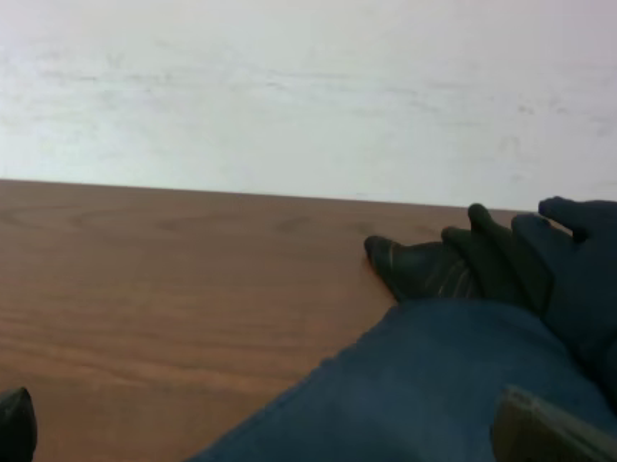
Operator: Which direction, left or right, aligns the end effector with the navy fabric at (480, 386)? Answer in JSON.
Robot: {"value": "right"}
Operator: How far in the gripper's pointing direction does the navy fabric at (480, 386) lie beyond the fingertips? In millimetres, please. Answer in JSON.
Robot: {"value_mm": 167}
